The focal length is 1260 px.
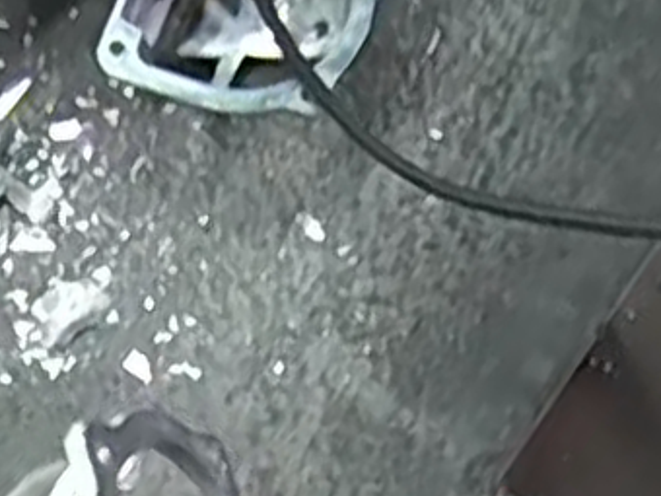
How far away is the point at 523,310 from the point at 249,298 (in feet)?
0.283

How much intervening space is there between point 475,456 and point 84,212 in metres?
0.150

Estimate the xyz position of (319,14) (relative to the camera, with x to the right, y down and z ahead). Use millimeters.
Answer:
(-4, -79, 435)

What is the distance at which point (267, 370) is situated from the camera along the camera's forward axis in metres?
0.390

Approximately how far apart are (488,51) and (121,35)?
0.133 metres

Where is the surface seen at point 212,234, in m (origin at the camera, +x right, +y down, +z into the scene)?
(-0.039, -0.004, 0.413)

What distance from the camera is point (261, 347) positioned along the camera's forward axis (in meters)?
0.394

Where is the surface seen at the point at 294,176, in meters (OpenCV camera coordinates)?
(-0.012, -0.024, 0.424)

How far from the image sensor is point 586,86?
1.450 feet

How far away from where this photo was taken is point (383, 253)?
412 mm

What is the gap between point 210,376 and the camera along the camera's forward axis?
38.9 cm

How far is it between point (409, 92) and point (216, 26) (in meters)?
0.071

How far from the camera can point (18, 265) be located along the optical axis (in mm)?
404

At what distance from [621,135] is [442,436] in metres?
0.126

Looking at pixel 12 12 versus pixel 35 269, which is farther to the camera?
pixel 12 12

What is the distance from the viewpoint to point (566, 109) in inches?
17.24

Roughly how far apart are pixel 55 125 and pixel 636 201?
197 millimetres

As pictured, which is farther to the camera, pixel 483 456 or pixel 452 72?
pixel 452 72

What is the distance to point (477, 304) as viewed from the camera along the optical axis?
0.404 m

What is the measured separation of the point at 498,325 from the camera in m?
0.400
